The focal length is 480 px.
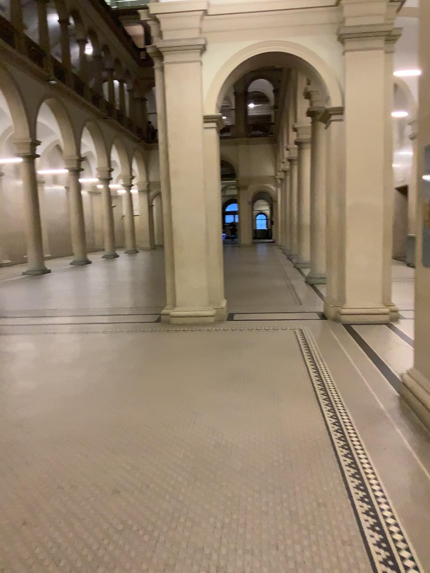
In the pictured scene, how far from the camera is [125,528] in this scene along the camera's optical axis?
2.45 meters

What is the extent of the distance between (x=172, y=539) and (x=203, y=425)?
132 centimetres

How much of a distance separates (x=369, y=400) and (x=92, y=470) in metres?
2.35

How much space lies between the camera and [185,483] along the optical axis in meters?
2.85

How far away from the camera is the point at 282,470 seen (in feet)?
9.76

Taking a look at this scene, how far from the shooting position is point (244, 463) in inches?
121

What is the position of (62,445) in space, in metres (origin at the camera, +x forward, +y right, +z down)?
(3.39, -1.08, 1.18)

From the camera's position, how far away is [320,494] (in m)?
2.70

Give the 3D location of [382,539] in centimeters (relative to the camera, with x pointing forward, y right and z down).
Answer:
(230, 82, 125)

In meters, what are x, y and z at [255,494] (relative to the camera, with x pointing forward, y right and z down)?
(2.72, 0.24, 1.23)

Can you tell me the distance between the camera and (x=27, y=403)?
13.9 feet

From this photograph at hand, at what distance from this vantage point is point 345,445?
3.27 m

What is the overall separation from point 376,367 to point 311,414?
1.36m

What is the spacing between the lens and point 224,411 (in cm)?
390

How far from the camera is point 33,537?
238 centimetres
